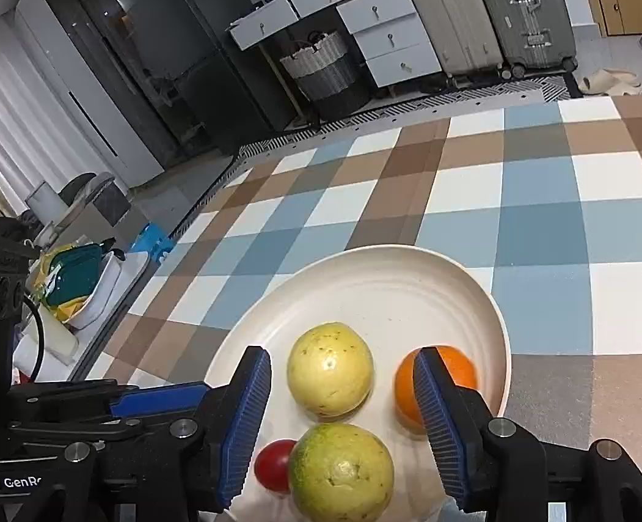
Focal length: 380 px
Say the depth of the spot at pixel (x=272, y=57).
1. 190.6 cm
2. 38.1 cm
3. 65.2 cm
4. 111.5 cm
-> 1
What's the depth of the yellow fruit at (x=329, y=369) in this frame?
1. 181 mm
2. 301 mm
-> 1
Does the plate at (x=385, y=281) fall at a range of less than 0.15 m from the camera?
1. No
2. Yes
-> 1
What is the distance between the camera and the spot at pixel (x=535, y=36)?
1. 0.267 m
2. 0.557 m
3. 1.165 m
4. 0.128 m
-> 3
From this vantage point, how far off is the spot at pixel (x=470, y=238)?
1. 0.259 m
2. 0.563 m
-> 1
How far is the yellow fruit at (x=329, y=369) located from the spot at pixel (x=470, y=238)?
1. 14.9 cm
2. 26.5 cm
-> 1
